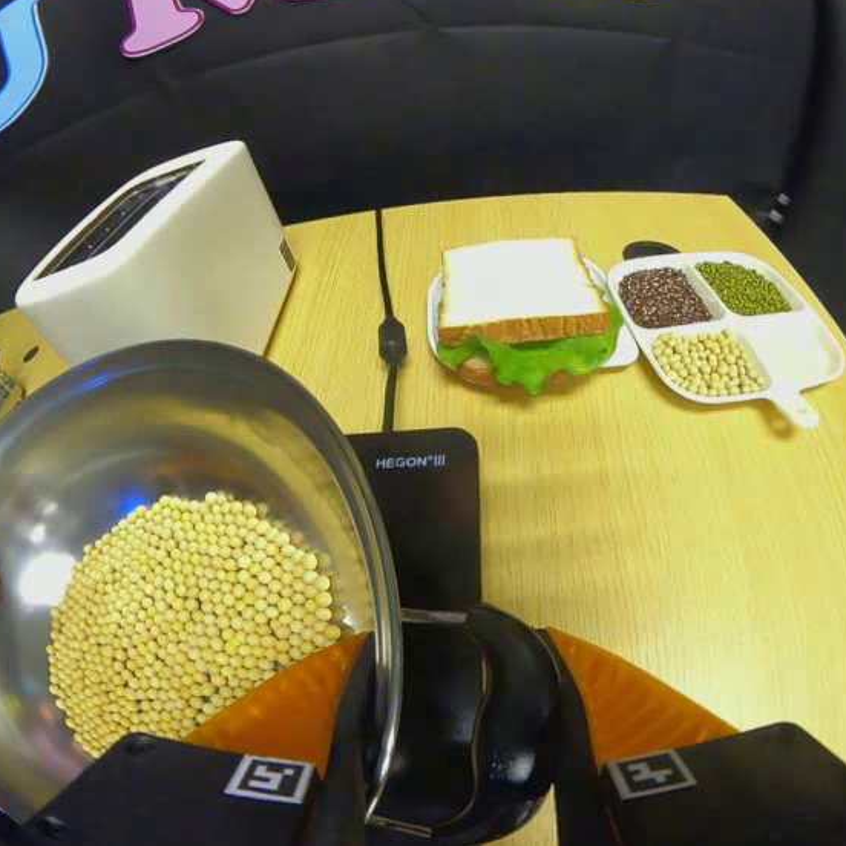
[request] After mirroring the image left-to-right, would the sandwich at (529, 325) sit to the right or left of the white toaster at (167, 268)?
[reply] left
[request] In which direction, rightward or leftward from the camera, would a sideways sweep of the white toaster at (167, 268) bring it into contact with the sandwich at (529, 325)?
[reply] rightward
